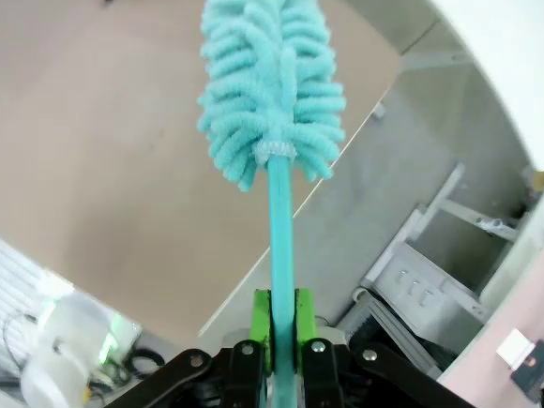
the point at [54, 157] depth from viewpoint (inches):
16
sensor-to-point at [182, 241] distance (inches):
19
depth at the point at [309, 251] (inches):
58
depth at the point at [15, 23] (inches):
13
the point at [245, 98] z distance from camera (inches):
5
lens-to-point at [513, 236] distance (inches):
41
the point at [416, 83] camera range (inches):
54
